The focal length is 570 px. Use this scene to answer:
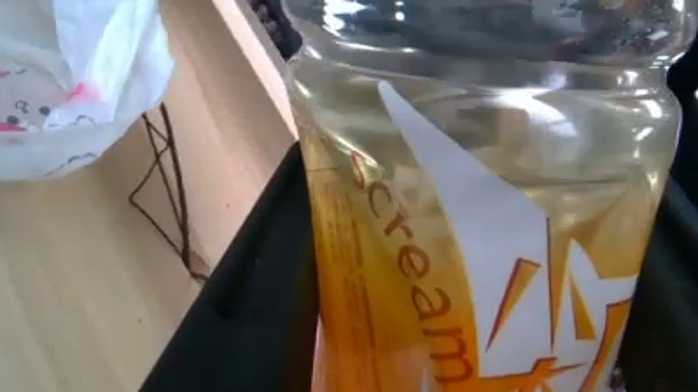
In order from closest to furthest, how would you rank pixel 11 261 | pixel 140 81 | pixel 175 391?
pixel 175 391, pixel 11 261, pixel 140 81

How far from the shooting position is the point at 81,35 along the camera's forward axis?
465 millimetres

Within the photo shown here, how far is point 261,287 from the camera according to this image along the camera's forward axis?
87 mm

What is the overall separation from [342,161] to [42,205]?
1.360 ft

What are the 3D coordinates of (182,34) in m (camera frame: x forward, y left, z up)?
(0.688, 0.193, 0.191)

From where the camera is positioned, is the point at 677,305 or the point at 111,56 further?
the point at 111,56

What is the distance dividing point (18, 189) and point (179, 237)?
0.19 m

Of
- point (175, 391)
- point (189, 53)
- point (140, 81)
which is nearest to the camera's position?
point (175, 391)

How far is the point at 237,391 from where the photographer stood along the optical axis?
7.2cm

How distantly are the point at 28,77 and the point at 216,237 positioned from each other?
0.25 meters

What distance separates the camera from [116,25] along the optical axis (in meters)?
0.47

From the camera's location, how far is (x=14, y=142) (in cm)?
35.7

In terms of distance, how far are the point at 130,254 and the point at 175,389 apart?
0.46 meters

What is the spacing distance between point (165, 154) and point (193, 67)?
11.2 centimetres

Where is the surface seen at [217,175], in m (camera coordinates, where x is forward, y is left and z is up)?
(0.657, 0.144, 0.023)

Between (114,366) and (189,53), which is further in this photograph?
(189,53)

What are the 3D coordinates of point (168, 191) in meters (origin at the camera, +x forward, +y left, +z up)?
(0.626, 0.187, 0.005)

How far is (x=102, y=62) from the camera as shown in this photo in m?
0.46

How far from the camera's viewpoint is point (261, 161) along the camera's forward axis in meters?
0.65

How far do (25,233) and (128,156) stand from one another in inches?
8.02

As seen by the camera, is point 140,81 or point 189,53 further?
point 189,53

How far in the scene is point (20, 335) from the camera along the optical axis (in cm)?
34.9

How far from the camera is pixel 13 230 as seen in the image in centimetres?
39.6
